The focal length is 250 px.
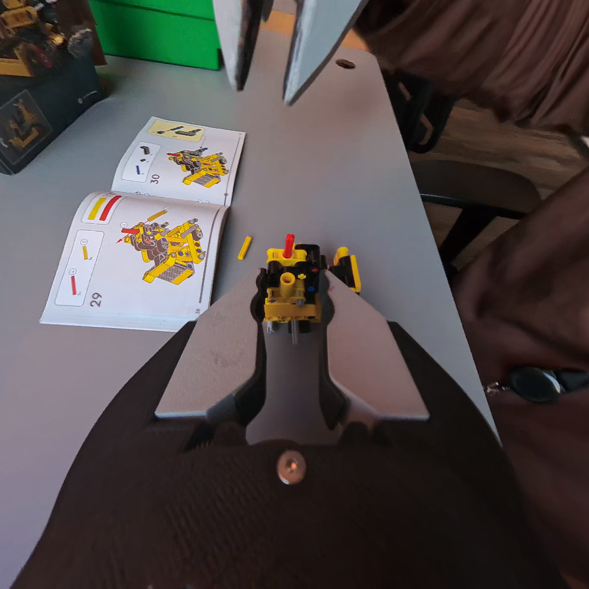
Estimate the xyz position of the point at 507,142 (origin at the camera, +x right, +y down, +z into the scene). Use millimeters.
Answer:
(1499, -1070, 1736)

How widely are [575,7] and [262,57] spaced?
0.357 m

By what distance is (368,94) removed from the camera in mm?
377

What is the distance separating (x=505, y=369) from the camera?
0.725 ft

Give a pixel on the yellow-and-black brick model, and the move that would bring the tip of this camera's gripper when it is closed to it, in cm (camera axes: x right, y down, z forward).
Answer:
(293,288), offset (0.0, 1.2, -1.3)

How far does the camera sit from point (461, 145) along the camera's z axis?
5.339 ft

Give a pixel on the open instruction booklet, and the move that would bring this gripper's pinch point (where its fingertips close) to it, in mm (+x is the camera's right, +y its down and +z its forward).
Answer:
(143,255), offset (-106, -13, 20)

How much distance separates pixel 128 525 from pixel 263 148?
0.307m

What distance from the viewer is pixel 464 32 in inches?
7.87

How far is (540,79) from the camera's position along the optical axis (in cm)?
22.5

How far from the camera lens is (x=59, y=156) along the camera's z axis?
223 mm

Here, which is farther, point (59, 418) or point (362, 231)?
point (362, 231)

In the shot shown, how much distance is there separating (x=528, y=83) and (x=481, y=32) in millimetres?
73

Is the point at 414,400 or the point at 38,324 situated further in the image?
the point at 38,324

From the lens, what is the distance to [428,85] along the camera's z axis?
72.3cm

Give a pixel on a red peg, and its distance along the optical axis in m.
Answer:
(289, 245), 0.143 m

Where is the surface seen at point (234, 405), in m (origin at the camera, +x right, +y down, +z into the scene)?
(-0.016, 0.030, 0.067)

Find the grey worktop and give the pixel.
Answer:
(334, 178)

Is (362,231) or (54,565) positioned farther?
(362,231)

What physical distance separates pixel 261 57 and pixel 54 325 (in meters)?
0.457

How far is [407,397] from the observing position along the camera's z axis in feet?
0.220
